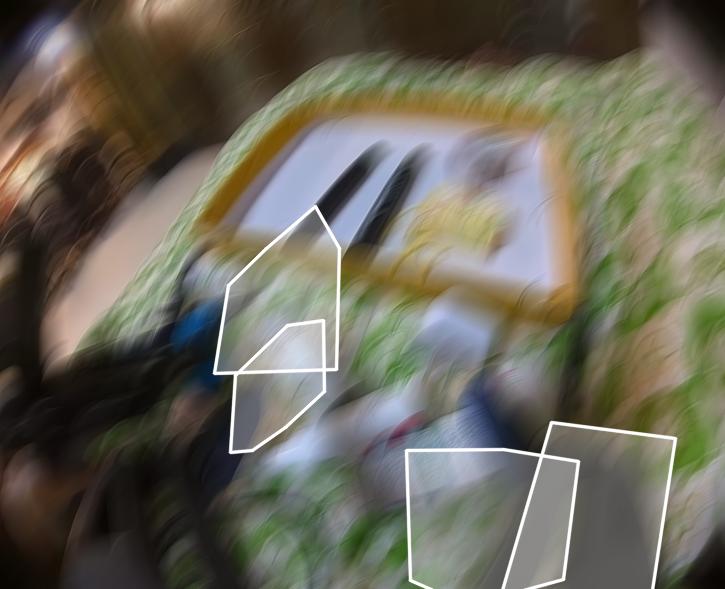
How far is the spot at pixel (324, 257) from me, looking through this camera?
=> about 7 in
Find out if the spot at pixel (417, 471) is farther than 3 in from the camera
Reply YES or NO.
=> YES
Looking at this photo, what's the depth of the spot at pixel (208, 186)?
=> about 13 in
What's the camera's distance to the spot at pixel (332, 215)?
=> about 9 in
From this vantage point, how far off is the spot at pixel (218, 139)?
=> about 65 in
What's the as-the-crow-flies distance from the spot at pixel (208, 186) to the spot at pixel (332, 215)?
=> about 10 in
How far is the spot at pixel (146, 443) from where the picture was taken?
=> about 6 in
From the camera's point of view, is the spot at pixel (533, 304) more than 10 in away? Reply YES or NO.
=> NO
